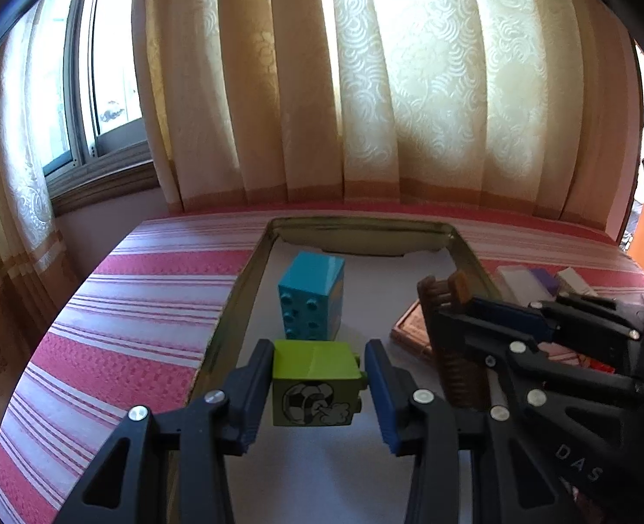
- What is the depth value of the spot at (169,130)? Give it in mm. No need to be exact. Just the number.
= 346
- Please report the distance between the lens and the metal tray at (249,295). Give it in mm. No need to be exact. Just the number.
= 205
- what depth is the green block at (314,383) at
Give it in mm. No need to be exact. Just the number.
= 96
- camera to the spot at (435,257) longer than camera to the striped cloth at (123,330)? (yes/no)
= Yes
- In this image, is the spot at (392,477) over 200 mm away from the camera? (yes/no)
= No
- What's nearer the camera in this picture, the spot at (204,409) or the blue block at (312,300)?
= spot at (204,409)
- Need to know the nearer one: the spot at (531,290) or the spot at (527,358).
= spot at (527,358)
